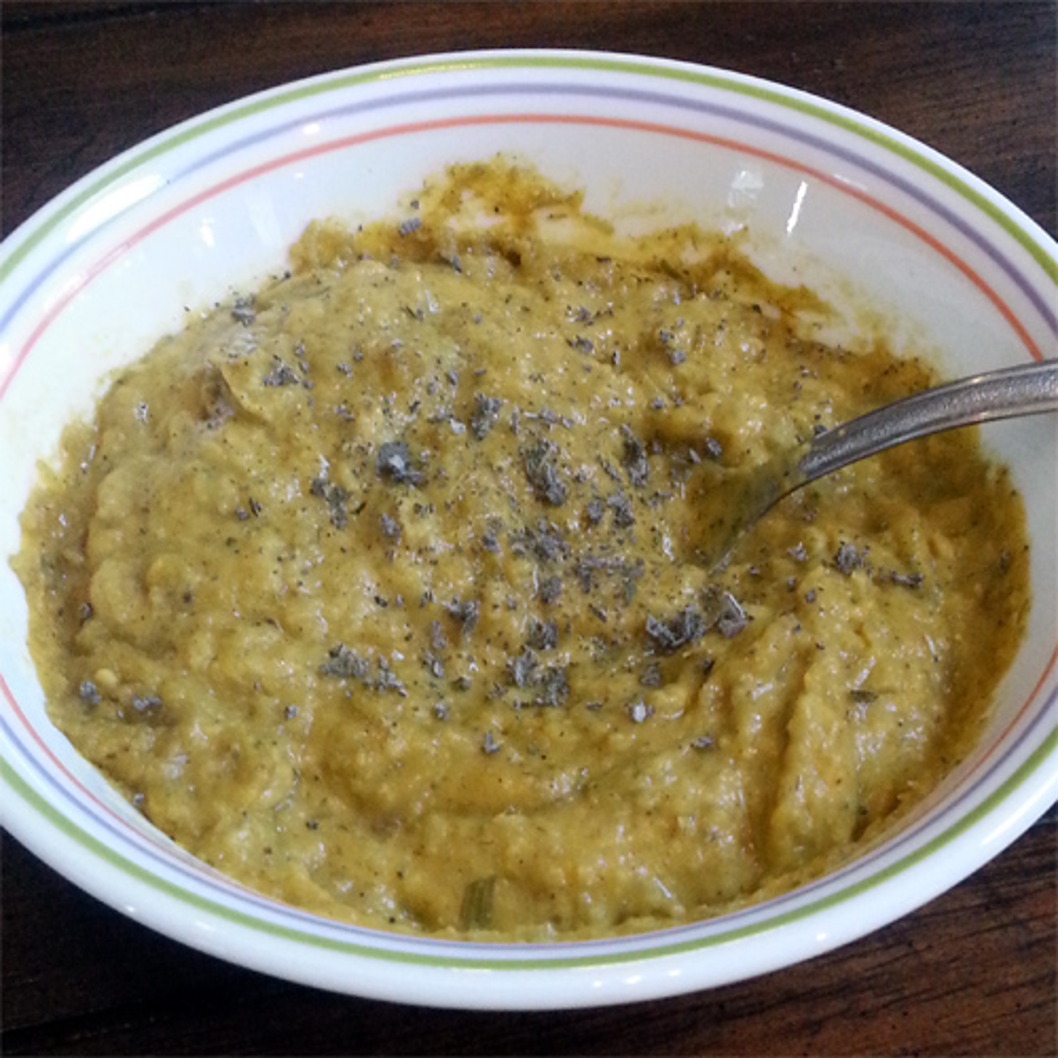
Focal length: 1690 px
For a two-finger grasp, how wide is the pureed soup @ (x=515, y=576), in inches? Just the number. 5.5
What's the length of the vector from the green herb bit @ (x=544, y=472) to the pureed soup @ (x=515, y=576), in inches? Just the number. 0.6
